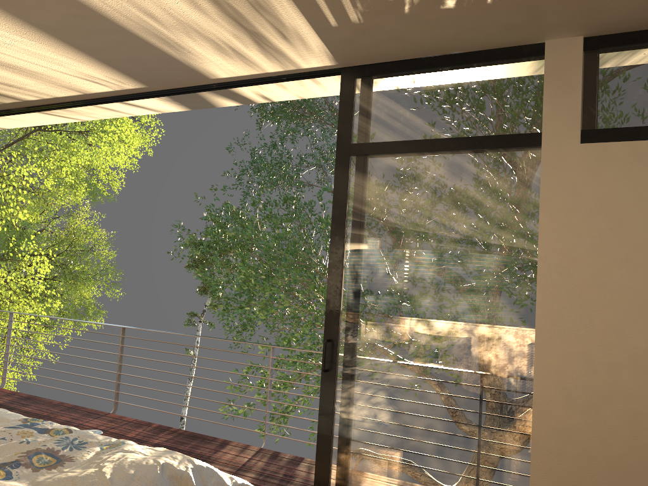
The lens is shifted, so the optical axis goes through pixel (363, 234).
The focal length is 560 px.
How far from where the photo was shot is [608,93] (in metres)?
2.47

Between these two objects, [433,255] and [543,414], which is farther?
[433,255]

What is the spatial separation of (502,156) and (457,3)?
81 cm

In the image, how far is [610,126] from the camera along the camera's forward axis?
2.45 meters

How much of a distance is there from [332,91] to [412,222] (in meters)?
1.45

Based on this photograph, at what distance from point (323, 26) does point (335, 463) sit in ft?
6.94

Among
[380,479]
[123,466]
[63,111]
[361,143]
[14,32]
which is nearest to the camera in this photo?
[123,466]

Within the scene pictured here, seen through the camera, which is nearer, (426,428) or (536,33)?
(536,33)

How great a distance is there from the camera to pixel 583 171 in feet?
8.05

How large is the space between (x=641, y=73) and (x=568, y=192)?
59 centimetres

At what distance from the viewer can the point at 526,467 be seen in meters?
2.46

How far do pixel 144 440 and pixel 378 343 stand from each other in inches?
97.1

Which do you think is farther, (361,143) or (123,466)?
(361,143)

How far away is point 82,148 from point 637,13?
11380mm

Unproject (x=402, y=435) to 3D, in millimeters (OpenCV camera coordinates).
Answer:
(189, 977, 2726)

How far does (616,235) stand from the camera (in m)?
2.37

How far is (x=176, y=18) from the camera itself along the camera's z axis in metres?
2.25

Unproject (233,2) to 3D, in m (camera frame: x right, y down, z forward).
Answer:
(-0.48, -0.86, 2.07)

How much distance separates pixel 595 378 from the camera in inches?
92.3

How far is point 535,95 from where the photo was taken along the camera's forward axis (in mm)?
2612

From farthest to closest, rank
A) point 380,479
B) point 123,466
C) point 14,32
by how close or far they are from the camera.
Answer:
point 380,479
point 14,32
point 123,466

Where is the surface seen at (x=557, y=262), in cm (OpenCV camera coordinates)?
(85, 12, 246)

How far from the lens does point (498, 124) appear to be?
2674mm
